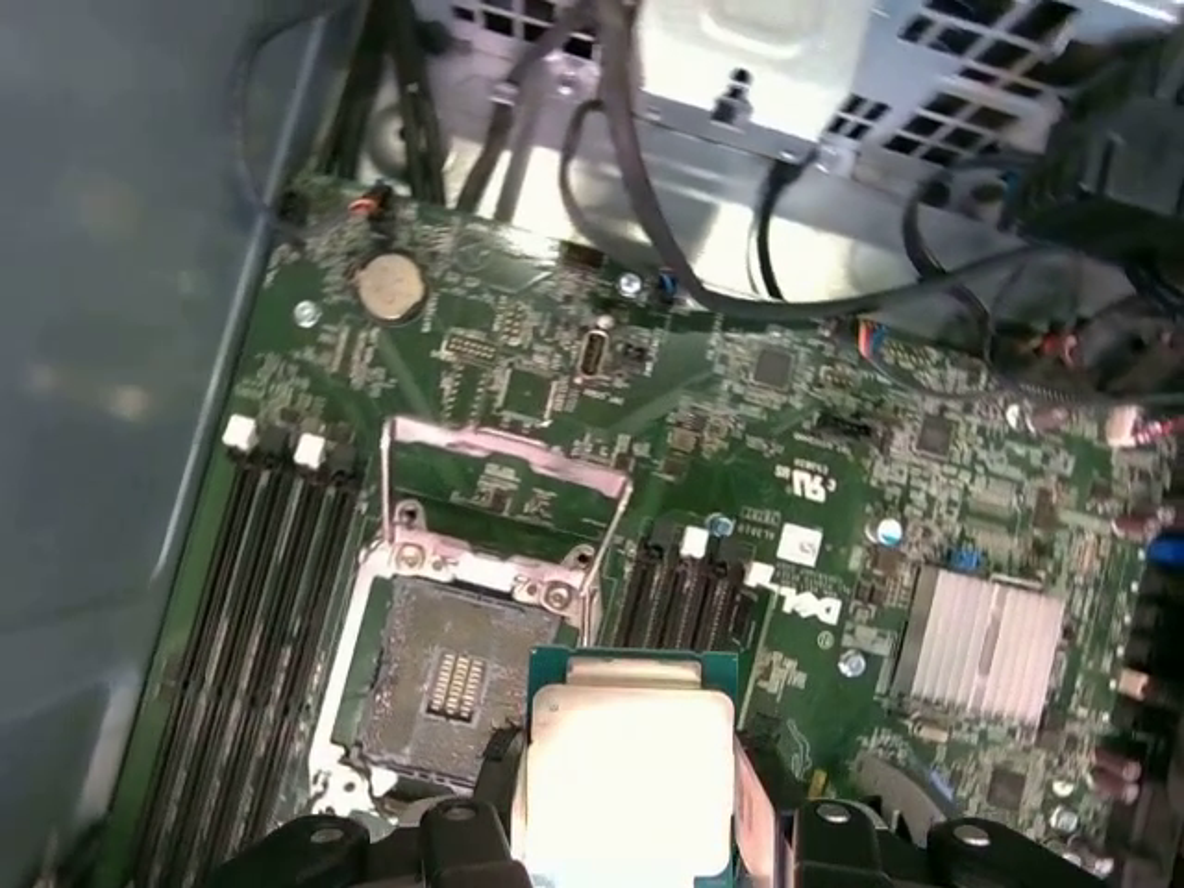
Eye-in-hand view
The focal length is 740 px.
Operator: To move the finned silver heatsink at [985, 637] farther from the frame's centre, would a right or left pan of the camera help?
Robot: left
Operator: Is the finned silver heatsink closer to the image's right edge than to its left edge?
Robot: yes
